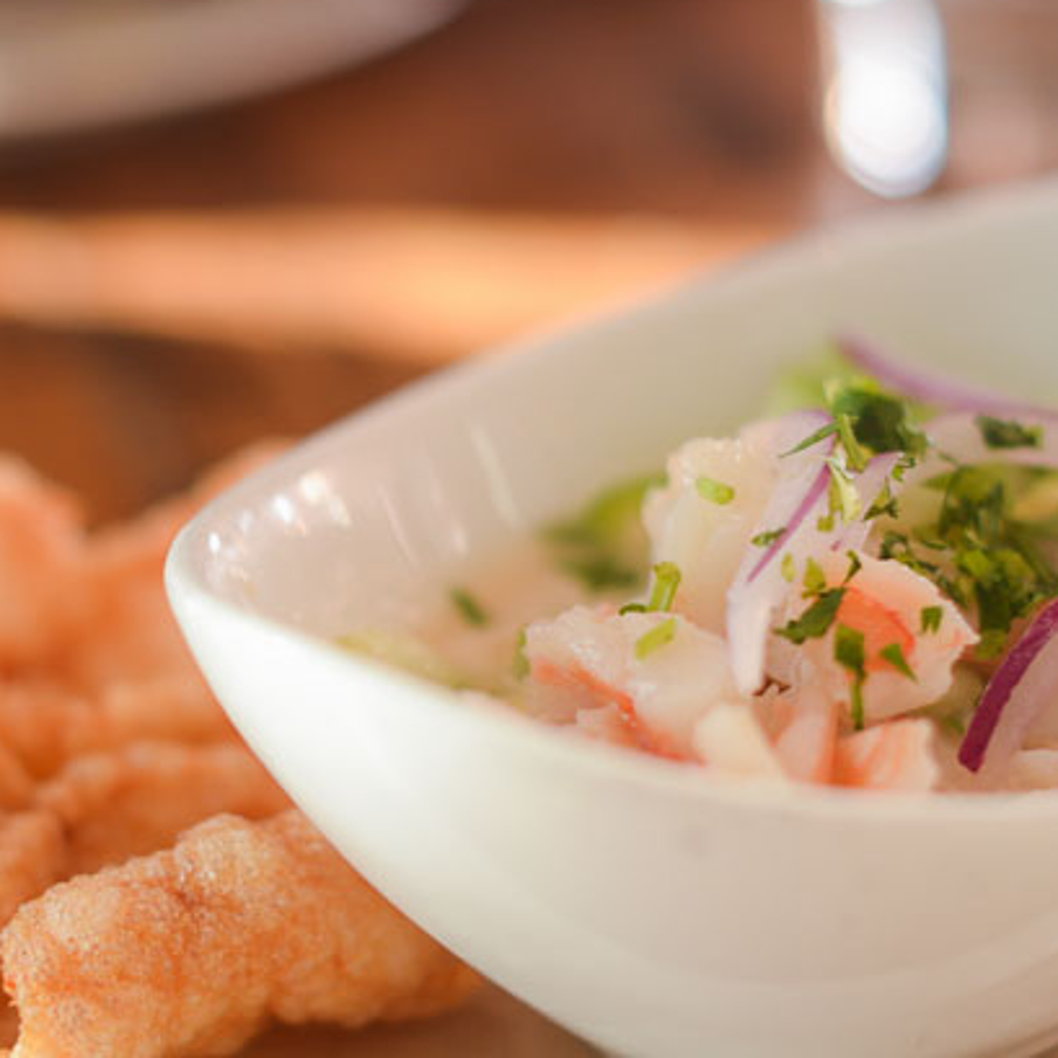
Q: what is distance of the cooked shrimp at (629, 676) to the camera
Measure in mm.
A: 362 millimetres
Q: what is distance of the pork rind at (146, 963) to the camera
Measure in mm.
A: 376 millimetres
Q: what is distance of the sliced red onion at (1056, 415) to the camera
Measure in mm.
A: 404 millimetres
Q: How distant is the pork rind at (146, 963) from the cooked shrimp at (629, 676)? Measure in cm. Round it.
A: 6 centimetres
